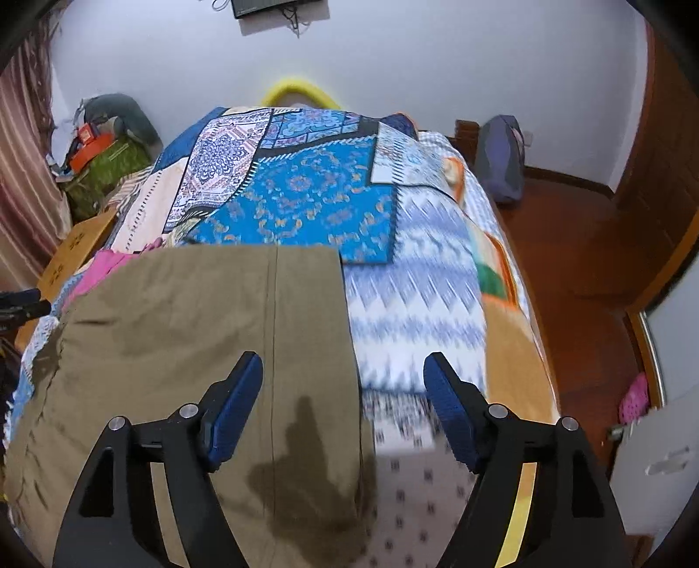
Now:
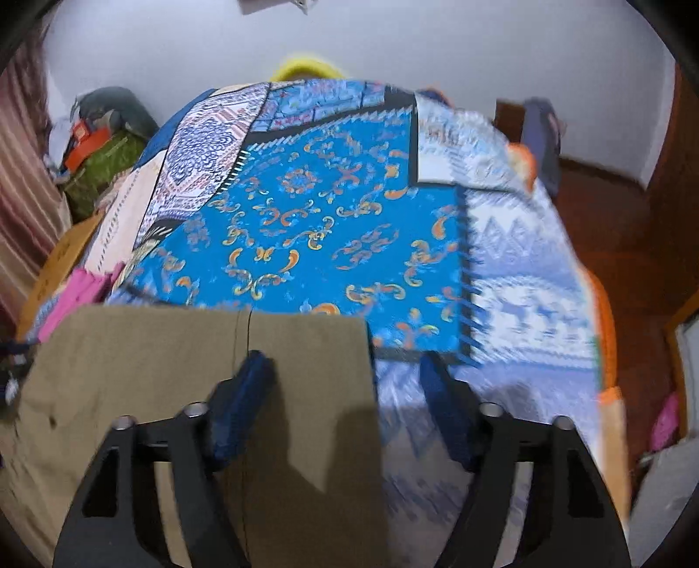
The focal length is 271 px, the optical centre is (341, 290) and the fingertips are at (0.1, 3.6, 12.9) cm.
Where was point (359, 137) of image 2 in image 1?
[338, 155]
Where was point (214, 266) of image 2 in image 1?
[249, 229]
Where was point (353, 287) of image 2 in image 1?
[332, 235]
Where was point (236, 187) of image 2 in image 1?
[257, 185]
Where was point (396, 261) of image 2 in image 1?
[355, 222]
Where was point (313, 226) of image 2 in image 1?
[310, 208]
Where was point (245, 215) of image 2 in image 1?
[266, 202]
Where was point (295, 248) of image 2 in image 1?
[299, 219]
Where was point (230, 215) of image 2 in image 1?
[257, 202]
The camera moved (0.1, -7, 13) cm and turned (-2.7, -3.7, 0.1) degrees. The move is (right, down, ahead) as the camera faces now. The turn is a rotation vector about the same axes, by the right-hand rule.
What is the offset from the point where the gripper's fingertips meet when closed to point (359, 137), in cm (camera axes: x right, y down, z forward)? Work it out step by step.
Same point in image 1: (338, 155)
Lens distortion: too large to triangulate
Estimated depth: about 24.7 cm
Right of the camera: about 1.8 cm
Down from the camera: about -15.7 cm
Offset = (right, down, depth) - fingertips = (1.8, -15.7, 24.7) - (0.1, 3.6, 12.9) = (1.7, -19.3, 11.8) cm
Is that point where the fingertips would close? no
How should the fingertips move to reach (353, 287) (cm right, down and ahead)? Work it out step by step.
Same point in image 1: (332, 235)
Lens distortion: small
With the camera's turn undone = (332, 235) rotated by (2.7, 3.7, -0.1) degrees = (349, 222)
Parallax in y = 222 - 287 = -65 px
Pixels from centre = 222 - 290 = -68 px
Depth = (focal length * move down - pixels from centre * move ahead) / parallax = (271 * (-7) - (-68) * 13) / (-65) = (-1897 - (-884)) / (-65) = -1013 / (-65) = 15.6 cm
Right of the camera = (x - centre x) * depth / focal length = (353 - 341) * 15.6 / 271 = 0.7 cm
Down from the camera = (y - centre y) * depth / focal length = (287 - 290) * 15.6 / 271 = -0.2 cm
Offset = (right, down, depth) - fingertips = (0.7, -0.2, 15.6) - (0.1, 3.6, 12.9) = (0.6, -3.8, 2.7) cm
Is that point where the fingertips would close? no
